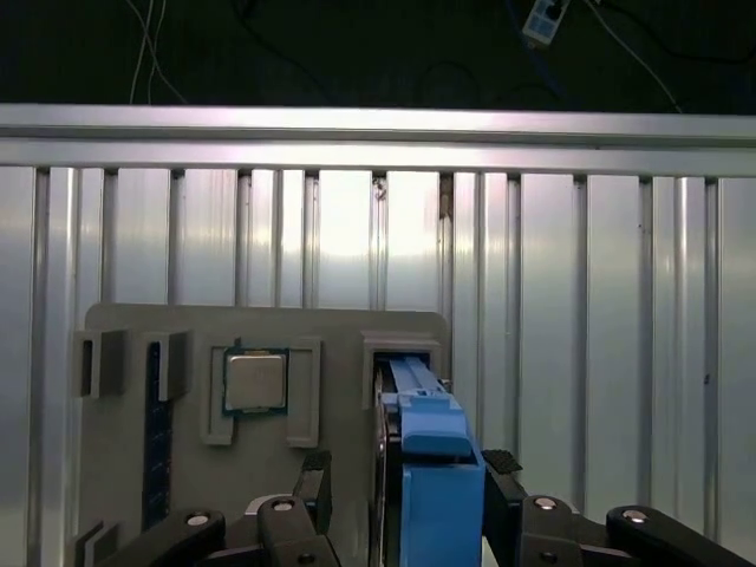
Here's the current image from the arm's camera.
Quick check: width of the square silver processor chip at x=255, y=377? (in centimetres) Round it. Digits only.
3
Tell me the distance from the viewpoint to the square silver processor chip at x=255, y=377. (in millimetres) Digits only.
257
